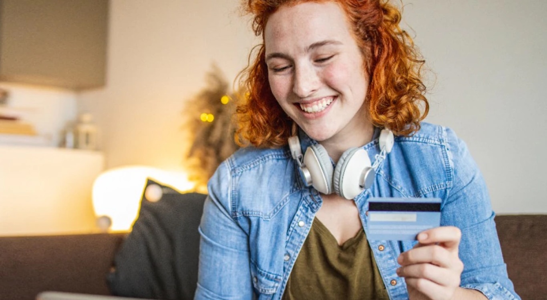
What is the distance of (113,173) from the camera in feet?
7.66

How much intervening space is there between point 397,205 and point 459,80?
3.23ft

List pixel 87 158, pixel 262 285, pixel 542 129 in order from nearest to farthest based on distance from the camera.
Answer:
pixel 262 285 → pixel 542 129 → pixel 87 158

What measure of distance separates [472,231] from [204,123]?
1.47 metres

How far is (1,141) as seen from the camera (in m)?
2.62

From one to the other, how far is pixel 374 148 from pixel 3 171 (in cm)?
225

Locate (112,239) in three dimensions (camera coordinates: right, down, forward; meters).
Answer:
(-0.52, 0.29, 1.57)

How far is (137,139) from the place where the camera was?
109 inches

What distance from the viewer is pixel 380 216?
0.67 meters

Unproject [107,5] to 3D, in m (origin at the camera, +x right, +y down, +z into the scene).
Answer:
(-1.03, -0.90, 3.02)

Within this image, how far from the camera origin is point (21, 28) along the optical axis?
271cm

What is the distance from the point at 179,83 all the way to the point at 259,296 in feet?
5.65

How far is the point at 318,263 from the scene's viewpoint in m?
0.97

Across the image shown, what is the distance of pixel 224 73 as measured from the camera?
2.29 metres

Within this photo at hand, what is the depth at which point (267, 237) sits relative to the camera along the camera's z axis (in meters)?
1.01

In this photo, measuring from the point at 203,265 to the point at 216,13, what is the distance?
1619 mm

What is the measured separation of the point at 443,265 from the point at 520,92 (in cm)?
89

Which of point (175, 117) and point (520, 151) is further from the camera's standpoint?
point (175, 117)

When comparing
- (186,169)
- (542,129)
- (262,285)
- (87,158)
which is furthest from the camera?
(87,158)

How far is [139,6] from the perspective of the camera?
2.78 meters

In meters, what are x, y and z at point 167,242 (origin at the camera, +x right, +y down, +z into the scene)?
(-0.32, 0.28, 1.47)

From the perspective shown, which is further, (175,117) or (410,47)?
(175,117)
